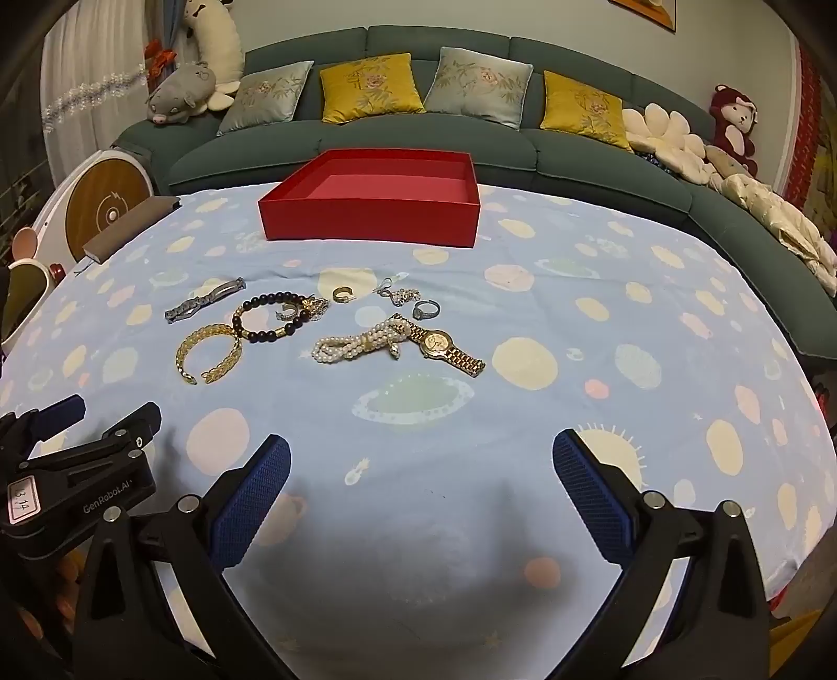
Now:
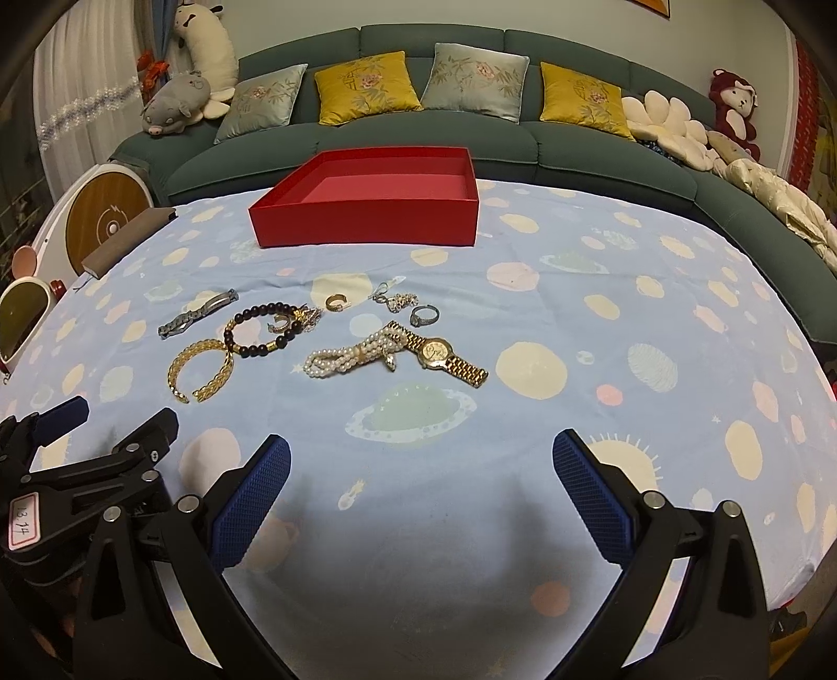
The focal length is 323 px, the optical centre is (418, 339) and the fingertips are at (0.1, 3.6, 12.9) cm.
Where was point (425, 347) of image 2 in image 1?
[427, 339]
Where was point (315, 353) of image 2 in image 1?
[323, 340]
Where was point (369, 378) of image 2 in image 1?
[374, 365]
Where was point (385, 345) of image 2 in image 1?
[390, 335]
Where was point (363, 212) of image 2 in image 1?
[370, 211]
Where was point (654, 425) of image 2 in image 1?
[638, 418]
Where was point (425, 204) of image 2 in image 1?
[429, 206]
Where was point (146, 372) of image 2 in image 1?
[151, 354]
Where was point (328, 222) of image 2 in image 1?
[333, 218]
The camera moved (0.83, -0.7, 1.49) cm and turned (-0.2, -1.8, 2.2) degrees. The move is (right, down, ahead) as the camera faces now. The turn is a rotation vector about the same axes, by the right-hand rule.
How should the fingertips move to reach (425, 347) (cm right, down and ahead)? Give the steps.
Match in image 1: (427, 339)
Lens distortion: small
Without the rotation = (427, 339) rotated by (0.2, 1.8, -2.2) degrees = (437, 337)
Shift in x = 437 − 425 = 12 px
Pixels from centre = 437 − 418 = 19 px
Depth = (focal length × move right − pixels from centre × move ahead) ÷ shift = (323 × 0.83 − 19 × 1.49) ÷ 12 = (268.09 − 28.31) ÷ 12 = 239.78 ÷ 12 = 20.0 cm
Right of the camera = (x − centre x) × depth ÷ focal length = (425 − 418) × 20.0 ÷ 323 = 0.4 cm
Down from the camera = (y − centre y) × depth ÷ focal length = (347 − 339) × 20.0 ÷ 323 = 0.5 cm
Offset = (right, down, depth) − fingertips = (0.4, 0.5, 20.0) − (0.1, 3.6, 12.9) = (0.3, -3.1, 7.1) cm
Would the fingertips close on that exact spot? no
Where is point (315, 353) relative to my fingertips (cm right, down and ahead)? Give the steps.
Match in image 1: (323, 340)
Lens distortion: small
Without the rotation = (323, 340) rotated by (0.2, 1.8, -2.2) degrees = (334, 342)
Shift in x = 334 − 315 = 19 px
Pixels from centre = 334 − 418 = -84 px
Depth = (focal length × move right − pixels from centre × move ahead) ÷ shift = (323 × 0.83 − (-84) × 1.49) ÷ 19 = (268.09 − (-125.16)) ÷ 19 = 393.25 ÷ 19 = 20.7 cm
Right of the camera ≈ -6.9 cm
Down from the camera ≈ 1.0 cm
Offset = (right, down, depth) − fingertips = (-6.9, 1.0, 20.7) − (0.1, 3.6, 12.9) = (-7.0, -2.6, 7.8) cm
Would the fingertips close on that exact spot? no
